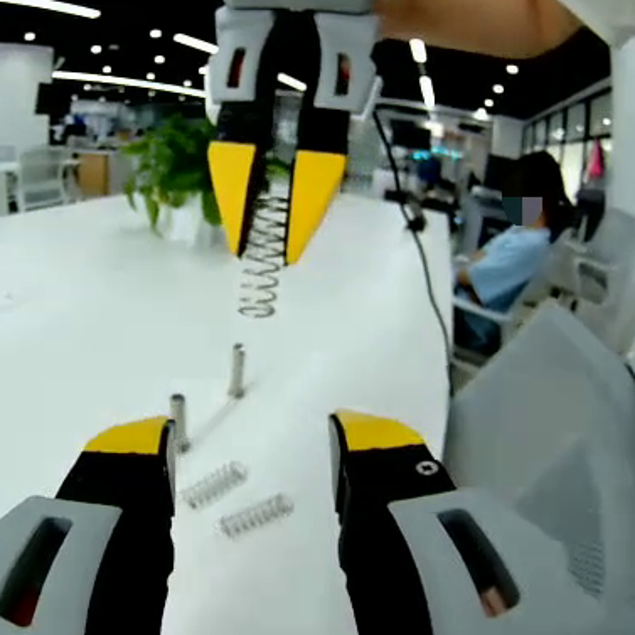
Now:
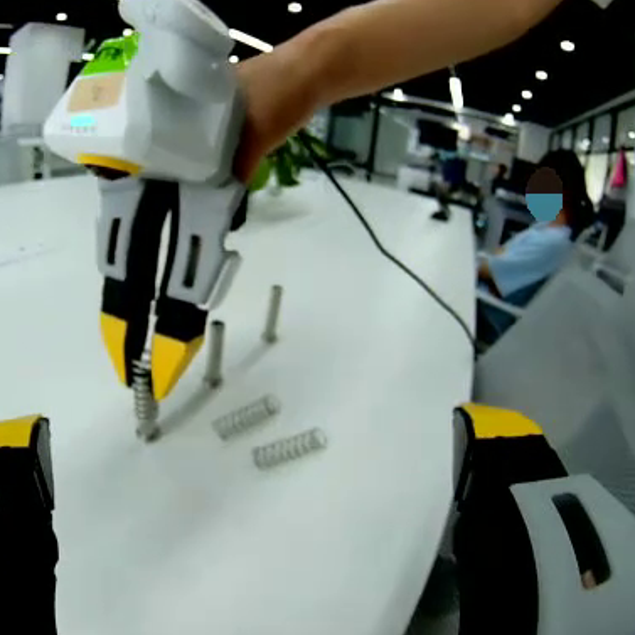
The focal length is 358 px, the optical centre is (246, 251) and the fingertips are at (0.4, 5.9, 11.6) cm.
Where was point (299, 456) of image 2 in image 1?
[266, 523]
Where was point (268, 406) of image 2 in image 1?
[235, 471]
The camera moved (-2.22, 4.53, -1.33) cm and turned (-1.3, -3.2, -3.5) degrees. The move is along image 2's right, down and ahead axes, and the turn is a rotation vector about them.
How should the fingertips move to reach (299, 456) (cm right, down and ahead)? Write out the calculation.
In image 1: (266, 523)
Lens distortion: too large to triangulate
Depth ≈ 21.4 cm
Right of the camera ≈ 3.6 cm
Down from the camera ≈ 14.1 cm
From the fingertips = (right, down, depth) - fingertips = (3.6, 14.1, 21.4) - (0.4, 5.9, 11.6) = (3.2, 8.2, 9.8) cm
If I closed now, would that point be between the fingertips? no
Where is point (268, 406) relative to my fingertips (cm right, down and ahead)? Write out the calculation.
In image 1: (235, 471)
Lens distortion: too large to triangulate
Depth ≈ 25.3 cm
Right of the camera ≈ 1.7 cm
Down from the camera ≈ 11.8 cm
From the fingertips = (right, down, depth) - fingertips = (1.7, 11.8, 25.3) - (0.4, 5.9, 11.6) = (1.3, 5.9, 13.7) cm
If I closed now, would that point be between the fingertips? no
